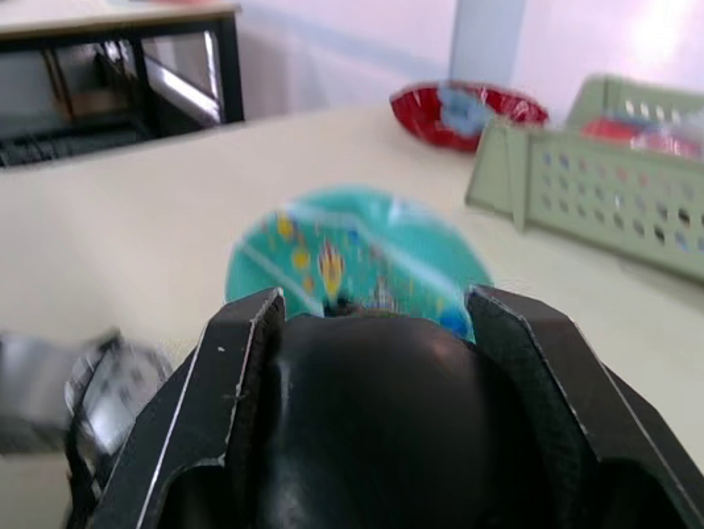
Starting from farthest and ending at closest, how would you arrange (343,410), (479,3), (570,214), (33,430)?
(479,3), (570,214), (33,430), (343,410)

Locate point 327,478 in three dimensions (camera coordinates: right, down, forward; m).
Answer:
(-0.003, 0.026, 0.063)

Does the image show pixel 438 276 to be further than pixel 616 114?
No

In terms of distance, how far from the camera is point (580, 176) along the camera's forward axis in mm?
496

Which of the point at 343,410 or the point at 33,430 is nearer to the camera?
the point at 343,410

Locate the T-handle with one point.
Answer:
(385, 454)

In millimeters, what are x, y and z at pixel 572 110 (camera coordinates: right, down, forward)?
(292, -204, 701)

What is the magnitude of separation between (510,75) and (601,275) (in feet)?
1.731

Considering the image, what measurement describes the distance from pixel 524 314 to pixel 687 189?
1.464ft

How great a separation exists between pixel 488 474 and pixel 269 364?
0.032 meters

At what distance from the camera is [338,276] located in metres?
0.308

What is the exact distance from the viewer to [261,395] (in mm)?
71

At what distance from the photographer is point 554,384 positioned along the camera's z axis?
2.55 inches

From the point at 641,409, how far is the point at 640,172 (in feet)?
1.512

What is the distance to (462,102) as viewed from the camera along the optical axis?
31.35 inches

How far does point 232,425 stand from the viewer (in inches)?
2.40

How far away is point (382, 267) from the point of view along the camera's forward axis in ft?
0.948

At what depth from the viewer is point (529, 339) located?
72 mm
